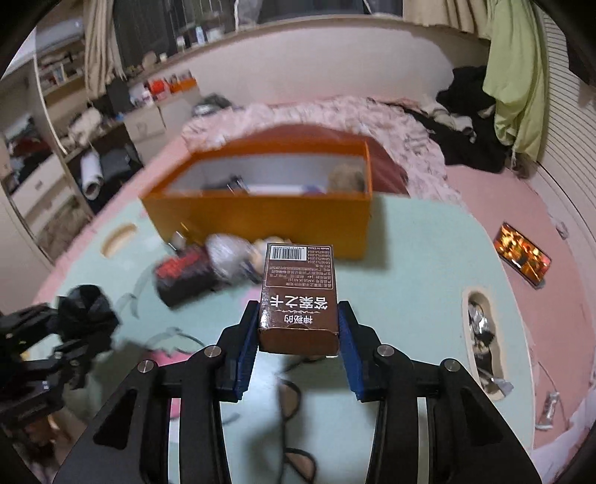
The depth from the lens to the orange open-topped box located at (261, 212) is 18.8 cm.
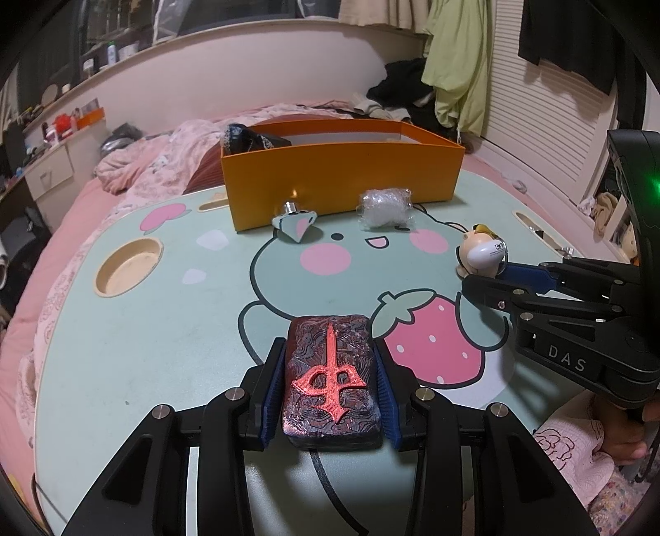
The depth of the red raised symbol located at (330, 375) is 9.2 cm.
